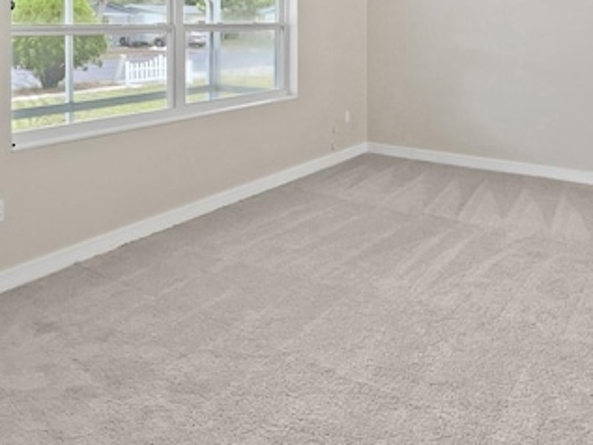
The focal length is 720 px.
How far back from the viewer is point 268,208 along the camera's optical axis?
5208mm

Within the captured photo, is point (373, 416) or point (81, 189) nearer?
point (373, 416)

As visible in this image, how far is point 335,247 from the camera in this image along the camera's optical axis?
4325 millimetres

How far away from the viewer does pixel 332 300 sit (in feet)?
11.5

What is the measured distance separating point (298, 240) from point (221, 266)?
0.65 meters

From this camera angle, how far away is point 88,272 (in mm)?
3933

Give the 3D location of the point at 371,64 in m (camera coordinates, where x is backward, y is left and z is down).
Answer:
(-7.06, -0.73, -1.55)

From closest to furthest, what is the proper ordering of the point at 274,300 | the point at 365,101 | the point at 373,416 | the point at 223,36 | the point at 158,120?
the point at 373,416 → the point at 274,300 → the point at 158,120 → the point at 223,36 → the point at 365,101

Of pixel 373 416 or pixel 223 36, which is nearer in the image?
pixel 373 416

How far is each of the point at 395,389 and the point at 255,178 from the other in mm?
3205

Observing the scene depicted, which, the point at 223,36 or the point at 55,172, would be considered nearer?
the point at 55,172

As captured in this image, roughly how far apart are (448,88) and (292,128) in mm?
1629

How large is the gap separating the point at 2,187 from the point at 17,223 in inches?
8.2

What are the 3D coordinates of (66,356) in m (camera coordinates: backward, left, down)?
(-2.93, 0.94, 0.54)

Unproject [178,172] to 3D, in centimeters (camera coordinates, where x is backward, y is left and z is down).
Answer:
(-484, 80, -33)

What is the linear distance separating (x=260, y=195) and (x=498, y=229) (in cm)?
183

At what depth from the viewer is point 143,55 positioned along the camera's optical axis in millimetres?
4651

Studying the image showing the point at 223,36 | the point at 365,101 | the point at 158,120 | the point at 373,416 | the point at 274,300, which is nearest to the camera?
the point at 373,416

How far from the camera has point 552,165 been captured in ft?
20.4

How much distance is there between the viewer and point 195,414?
2492 mm

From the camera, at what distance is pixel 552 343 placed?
119 inches

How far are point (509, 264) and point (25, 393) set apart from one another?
103 inches

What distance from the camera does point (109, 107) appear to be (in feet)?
14.7
